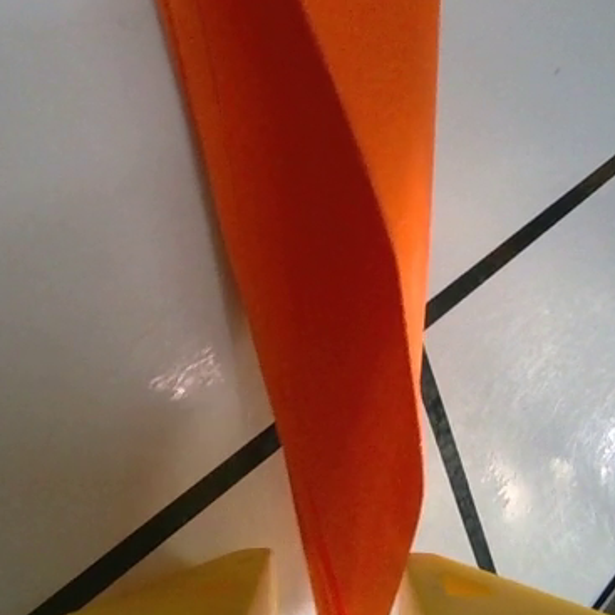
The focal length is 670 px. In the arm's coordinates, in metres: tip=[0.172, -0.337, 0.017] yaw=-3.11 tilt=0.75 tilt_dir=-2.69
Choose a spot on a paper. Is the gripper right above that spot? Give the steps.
Paper: pixel (304, 36)
Spot straight below the gripper: (333, 582)
Gap right in the picture ≈ -0.006 m
Gap up in the picture ≈ 0.071 m
Picture right, in the arm's axes = (cos(yaw), sin(yaw)) = (cos(-3.11), sin(-3.11)) = (-1.000, -0.032)
Picture up, in the arm's axes = (-sin(yaw), cos(yaw)) = (0.032, -1.000)
Move = gap right × picture right + gap up × picture up = -0.006 × (-1.000, -0.032) + 0.071 × (0.032, -1.000) = (0.008, -0.071) m
Goal = tip + move = (0.172, -0.337) + (0.008, -0.071) = (0.180, -0.408) m
Distance to move = √(0.008² + (-0.071)²) = 0.071 m
Lined up (within 0.02 m)? 0.071 ≥ 0.02, so no
